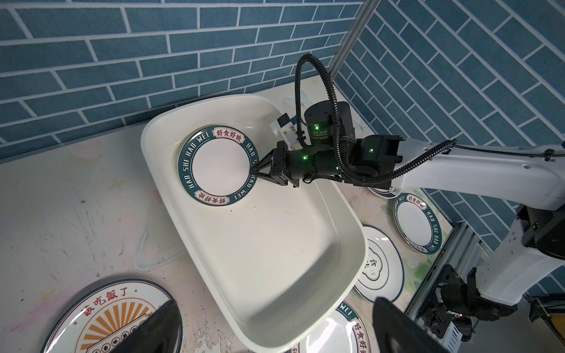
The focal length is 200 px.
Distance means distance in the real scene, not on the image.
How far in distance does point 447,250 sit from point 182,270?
76.4 cm

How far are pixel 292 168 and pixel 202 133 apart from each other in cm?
23.8

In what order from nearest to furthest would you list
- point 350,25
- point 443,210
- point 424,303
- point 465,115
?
point 424,303 → point 465,115 → point 350,25 → point 443,210

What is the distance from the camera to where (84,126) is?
0.42 m

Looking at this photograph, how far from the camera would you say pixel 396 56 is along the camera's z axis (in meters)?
0.66

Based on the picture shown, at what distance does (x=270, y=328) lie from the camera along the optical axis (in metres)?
0.35

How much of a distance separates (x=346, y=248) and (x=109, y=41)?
0.59 meters

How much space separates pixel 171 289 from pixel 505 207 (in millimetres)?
934

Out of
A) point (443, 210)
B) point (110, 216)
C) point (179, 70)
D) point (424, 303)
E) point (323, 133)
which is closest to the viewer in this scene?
point (323, 133)

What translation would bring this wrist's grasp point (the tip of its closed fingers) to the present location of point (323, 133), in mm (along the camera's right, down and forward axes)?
(78, -139, 222)

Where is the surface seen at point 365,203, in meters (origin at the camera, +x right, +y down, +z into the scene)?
(0.274, 0.029, 0.595)

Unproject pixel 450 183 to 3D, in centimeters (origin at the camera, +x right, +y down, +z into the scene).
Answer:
(23.5, -1.3, 26.5)

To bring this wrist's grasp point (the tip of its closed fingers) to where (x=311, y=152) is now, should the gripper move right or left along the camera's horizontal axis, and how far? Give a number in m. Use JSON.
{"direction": "right", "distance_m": 0.065}

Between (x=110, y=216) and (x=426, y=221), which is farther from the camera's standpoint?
(x=426, y=221)

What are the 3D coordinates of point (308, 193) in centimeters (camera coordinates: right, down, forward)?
(8.5, 0.1, 51.0)

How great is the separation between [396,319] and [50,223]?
51.7 cm

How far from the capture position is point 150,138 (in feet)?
1.23

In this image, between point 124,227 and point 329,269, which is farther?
point 329,269

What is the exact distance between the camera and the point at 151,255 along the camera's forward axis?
37.3 cm

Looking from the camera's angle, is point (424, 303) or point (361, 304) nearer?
point (361, 304)

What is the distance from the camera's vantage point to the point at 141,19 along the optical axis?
335mm

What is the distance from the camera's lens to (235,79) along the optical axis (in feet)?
1.86

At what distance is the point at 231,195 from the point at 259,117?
21.7 cm

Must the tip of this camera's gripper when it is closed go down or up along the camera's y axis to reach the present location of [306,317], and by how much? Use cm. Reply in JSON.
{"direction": "down", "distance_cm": 15.5}

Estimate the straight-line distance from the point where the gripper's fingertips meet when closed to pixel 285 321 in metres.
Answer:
0.32

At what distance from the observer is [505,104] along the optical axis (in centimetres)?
52.0

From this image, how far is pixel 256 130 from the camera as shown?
0.54m
